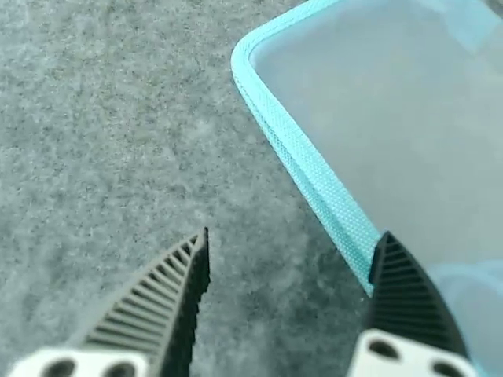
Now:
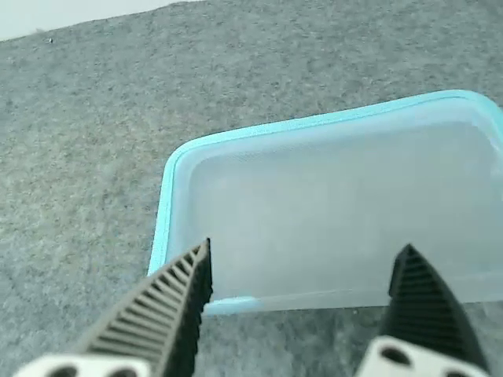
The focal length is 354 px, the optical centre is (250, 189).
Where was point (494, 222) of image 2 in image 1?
out of view
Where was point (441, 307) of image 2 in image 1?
on the gripper
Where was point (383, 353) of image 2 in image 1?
on the gripper
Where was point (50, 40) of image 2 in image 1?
out of view
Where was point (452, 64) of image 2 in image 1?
out of view
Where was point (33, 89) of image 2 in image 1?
out of view
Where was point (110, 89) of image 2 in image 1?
out of view
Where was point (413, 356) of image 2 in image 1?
on the gripper
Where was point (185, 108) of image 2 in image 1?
out of view
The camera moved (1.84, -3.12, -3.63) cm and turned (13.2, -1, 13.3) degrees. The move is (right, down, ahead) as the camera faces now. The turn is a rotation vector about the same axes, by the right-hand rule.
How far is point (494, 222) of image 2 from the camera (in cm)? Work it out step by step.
Match in image 1: out of view, so can't triangulate
Estimated depth ≈ 20.1 cm
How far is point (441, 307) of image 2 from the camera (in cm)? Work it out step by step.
Match in image 1: it moves with the camera, so can't triangulate
Estimated depth ≈ 8.8 cm
